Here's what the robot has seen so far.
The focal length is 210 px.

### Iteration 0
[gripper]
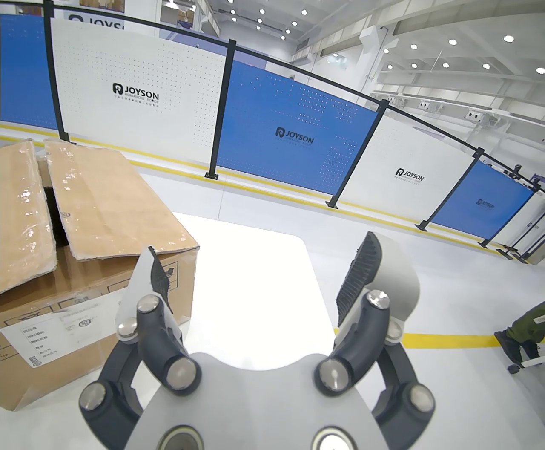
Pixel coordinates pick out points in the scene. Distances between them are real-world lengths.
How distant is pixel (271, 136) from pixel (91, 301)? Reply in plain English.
Pixel (91, 301) and pixel (271, 136) are 203 cm apart.
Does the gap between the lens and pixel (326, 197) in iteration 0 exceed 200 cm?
yes

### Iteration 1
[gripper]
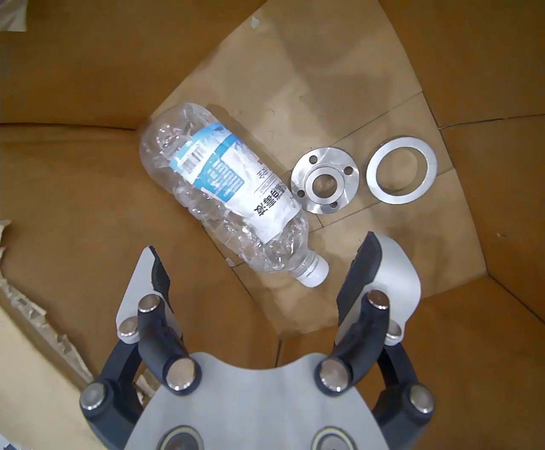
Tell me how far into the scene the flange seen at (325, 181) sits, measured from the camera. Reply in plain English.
The flange seen at (325, 181) has a depth from the camera of 18 cm.
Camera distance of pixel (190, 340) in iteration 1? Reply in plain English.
Along the camera's viewing axis, pixel (190, 340) in iteration 1 is 16 cm out.

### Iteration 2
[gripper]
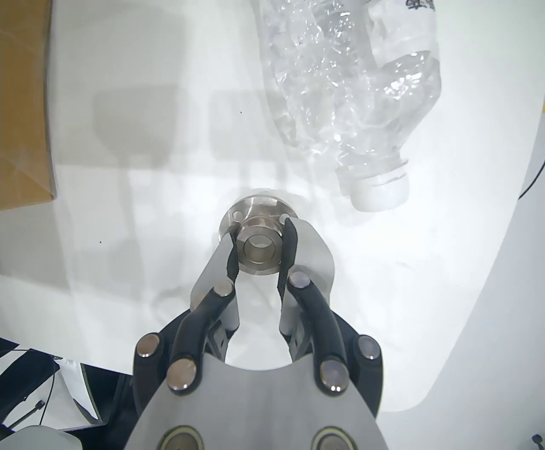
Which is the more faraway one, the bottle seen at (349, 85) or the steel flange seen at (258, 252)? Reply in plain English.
Looking at the bottle seen at (349, 85) and the steel flange seen at (258, 252), the one further back is the steel flange.
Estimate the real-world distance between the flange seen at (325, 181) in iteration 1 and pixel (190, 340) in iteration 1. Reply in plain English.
A string stretched from the flange seen at (325, 181) in iteration 1 to pixel (190, 340) in iteration 1 would measure 17 cm.

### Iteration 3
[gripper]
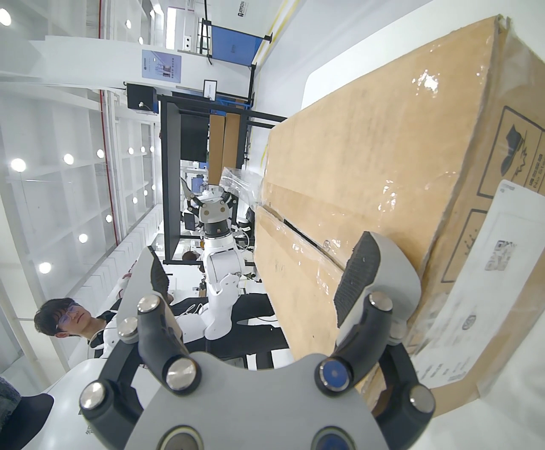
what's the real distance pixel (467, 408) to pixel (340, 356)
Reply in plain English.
The segment joining pixel (467, 408) and pixel (340, 356) has a length of 26 cm.
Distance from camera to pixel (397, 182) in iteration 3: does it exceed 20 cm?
no
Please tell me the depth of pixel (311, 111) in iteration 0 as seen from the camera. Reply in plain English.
Pixel (311, 111) in iteration 0 appears at a camera distance of 189 cm.
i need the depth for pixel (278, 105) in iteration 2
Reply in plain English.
Pixel (278, 105) in iteration 2 has a depth from the camera of 14 cm.
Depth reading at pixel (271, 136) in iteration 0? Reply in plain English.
Seen from the camera, pixel (271, 136) in iteration 0 lies at a depth of 200 cm.
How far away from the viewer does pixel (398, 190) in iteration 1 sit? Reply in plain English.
The distance from the camera to pixel (398, 190) in iteration 1 is 17 cm.
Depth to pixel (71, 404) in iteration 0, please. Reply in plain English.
The distance between the camera and pixel (71, 404) in iteration 0 comes out to 22 cm.
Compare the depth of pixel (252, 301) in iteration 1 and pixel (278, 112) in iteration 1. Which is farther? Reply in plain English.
Seen from the camera, of pixel (252, 301) in iteration 1 and pixel (278, 112) in iteration 1 the further one is pixel (252, 301) in iteration 1.
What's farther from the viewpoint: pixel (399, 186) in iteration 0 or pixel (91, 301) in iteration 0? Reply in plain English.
Looking at pixel (399, 186) in iteration 0 and pixel (91, 301) in iteration 0, the one further back is pixel (399, 186) in iteration 0.
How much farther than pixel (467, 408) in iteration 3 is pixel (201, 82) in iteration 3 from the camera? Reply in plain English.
Depth-wise, pixel (201, 82) in iteration 3 exceeds pixel (467, 408) in iteration 3 by 310 cm.
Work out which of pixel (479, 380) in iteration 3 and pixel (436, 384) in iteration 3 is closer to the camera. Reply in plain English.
Looking at pixel (479, 380) in iteration 3 and pixel (436, 384) in iteration 3, what sits nearer the lens is pixel (436, 384) in iteration 3.
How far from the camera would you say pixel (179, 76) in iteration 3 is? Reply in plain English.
From the lens, pixel (179, 76) in iteration 3 is about 319 cm away.
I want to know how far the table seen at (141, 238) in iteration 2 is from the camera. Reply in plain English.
Along the camera's viewing axis, the table seen at (141, 238) in iteration 2 is 17 cm out.
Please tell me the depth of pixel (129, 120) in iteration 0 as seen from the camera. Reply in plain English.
The distance between the lens and pixel (129, 120) in iteration 0 is 184 cm.
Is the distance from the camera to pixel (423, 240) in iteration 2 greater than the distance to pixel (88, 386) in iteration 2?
no
